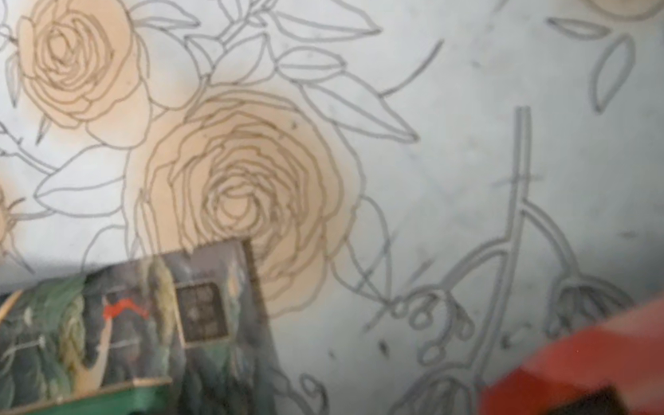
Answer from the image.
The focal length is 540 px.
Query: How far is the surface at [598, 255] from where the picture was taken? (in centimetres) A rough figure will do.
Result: Approx. 9 centimetres
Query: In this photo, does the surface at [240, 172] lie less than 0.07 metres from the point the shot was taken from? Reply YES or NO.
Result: NO
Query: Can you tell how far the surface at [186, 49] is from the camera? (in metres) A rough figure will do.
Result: Approx. 0.09 metres
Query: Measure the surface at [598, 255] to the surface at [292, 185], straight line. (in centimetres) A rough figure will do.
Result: Approx. 4 centimetres
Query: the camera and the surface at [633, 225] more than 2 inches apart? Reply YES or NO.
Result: YES
